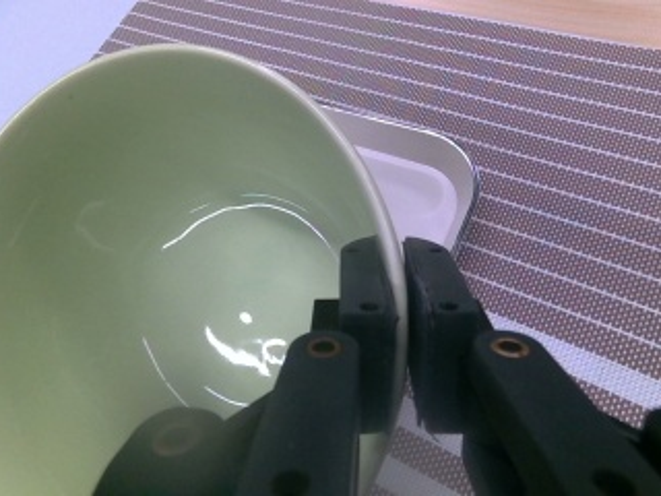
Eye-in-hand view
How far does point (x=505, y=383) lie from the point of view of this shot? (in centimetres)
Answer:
Close to 6.1 cm.
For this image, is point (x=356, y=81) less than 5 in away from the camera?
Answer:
no
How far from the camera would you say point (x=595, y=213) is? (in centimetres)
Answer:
18.7 cm from the camera.
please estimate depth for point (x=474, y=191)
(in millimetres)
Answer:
184 mm or so.
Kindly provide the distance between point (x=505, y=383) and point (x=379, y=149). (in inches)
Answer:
approx 7.0 in
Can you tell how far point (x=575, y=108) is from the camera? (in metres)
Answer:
Roughly 0.208 m from the viewpoint.
